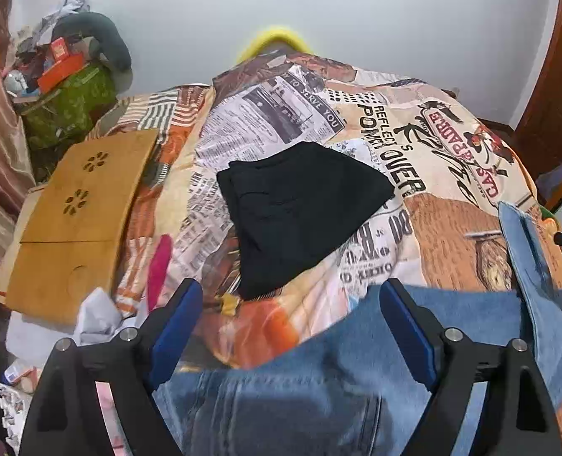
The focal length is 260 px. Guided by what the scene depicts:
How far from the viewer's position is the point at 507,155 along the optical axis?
0.416 metres

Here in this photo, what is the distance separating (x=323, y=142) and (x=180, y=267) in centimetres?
38.6

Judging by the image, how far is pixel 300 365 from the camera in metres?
0.216

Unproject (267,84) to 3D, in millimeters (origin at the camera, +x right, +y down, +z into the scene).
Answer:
(-35, -344, 549)

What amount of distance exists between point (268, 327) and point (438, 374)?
0.860ft

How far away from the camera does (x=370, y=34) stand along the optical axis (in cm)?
108.4

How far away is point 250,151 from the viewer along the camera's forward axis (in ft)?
1.605

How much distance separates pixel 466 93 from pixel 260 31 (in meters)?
1.540

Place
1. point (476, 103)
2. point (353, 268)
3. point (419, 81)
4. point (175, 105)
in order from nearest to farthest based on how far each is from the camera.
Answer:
1. point (353, 268)
2. point (419, 81)
3. point (175, 105)
4. point (476, 103)

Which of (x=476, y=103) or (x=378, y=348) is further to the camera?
(x=476, y=103)

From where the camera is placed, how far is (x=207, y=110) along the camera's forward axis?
0.601 m

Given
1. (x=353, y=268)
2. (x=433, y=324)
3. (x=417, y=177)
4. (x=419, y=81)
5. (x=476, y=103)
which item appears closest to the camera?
(x=433, y=324)

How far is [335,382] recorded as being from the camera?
0.195 meters

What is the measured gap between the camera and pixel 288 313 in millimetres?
309

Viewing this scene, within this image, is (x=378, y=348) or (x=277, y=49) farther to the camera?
(x=277, y=49)

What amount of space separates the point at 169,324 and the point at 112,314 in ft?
1.156

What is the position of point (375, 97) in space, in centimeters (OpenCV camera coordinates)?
(23.0, -31.8, 54.0)

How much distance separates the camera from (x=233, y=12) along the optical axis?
959 millimetres

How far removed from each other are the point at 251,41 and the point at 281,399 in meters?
1.486

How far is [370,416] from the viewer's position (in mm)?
165

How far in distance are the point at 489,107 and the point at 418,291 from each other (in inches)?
88.69

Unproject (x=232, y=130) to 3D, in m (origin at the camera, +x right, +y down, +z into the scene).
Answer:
(-0.102, -0.201, 0.502)

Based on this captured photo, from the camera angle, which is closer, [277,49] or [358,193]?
[358,193]
